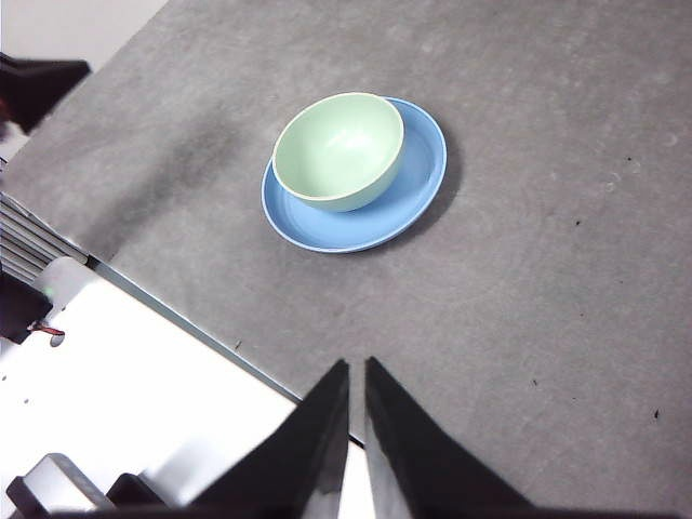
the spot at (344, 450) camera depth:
108 millimeters
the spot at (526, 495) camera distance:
341 millimeters
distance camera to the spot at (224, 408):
439 millimeters
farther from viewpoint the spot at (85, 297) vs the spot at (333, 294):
the spot at (85, 297)
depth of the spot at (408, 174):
495 millimeters
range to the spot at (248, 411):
431 millimeters
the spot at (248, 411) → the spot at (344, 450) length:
349 millimeters
